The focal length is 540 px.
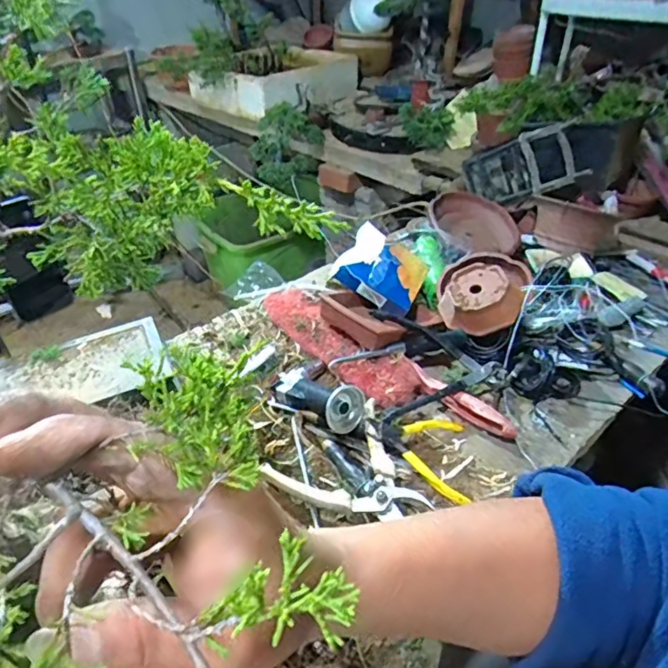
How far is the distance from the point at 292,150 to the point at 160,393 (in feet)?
3.361

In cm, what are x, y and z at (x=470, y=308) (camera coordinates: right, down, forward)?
(17.1, -3.2, 67.6)

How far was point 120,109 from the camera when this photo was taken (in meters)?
2.214

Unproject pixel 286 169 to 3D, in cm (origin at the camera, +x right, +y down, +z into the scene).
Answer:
(-13.2, -45.7, 149.3)

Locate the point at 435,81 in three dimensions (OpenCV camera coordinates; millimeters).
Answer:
(225, -562, 1198)

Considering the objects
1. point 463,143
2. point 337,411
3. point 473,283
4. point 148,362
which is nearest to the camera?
point 337,411

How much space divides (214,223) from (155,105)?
0.636m

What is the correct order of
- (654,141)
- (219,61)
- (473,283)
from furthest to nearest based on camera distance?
(219,61)
(654,141)
(473,283)

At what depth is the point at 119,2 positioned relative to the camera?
206.5 centimetres

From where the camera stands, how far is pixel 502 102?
104.0 centimetres

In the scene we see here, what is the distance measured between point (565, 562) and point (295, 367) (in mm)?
449

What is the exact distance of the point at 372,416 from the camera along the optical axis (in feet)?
1.894

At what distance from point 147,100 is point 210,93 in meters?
0.552

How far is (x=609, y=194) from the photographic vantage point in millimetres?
919

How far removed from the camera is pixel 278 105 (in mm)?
1346

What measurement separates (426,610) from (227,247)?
159.8 cm

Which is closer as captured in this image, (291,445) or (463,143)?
(291,445)

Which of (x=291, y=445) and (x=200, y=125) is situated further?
(x=200, y=125)

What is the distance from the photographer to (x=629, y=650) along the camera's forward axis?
0.306m

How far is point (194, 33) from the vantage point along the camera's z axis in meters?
1.537

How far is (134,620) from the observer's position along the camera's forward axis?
18.6 centimetres

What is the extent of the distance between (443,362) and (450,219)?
31.0cm

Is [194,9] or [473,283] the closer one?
[473,283]
